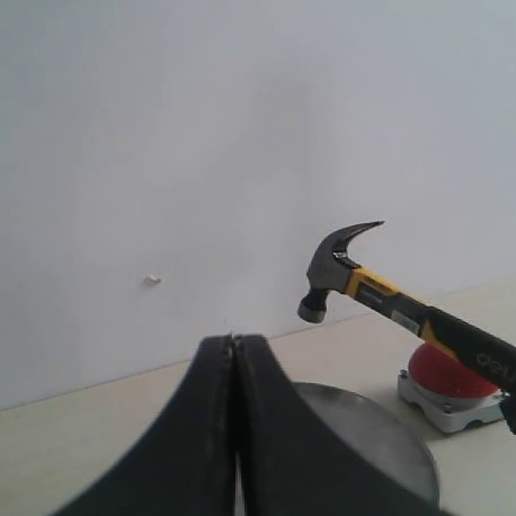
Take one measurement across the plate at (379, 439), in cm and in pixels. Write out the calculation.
Real size ≈ 16.6 cm
Edges: (312, 383), (440, 485)
Apparent size = √((440 − 312)² + (485 − 383)²) = 164 px
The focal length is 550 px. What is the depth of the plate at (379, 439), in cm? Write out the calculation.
Distance from the camera = focal length × real size ÷ apparent size = 550 × 16.6 ÷ 164 = 55.7 cm
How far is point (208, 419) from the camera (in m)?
0.083
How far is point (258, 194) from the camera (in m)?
0.689
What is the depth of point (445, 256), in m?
0.821
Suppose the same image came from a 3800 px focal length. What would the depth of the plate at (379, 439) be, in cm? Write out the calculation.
Distance from the camera = focal length × real size ÷ apparent size = 3800 × 16.6 ÷ 164 = 384.6 cm
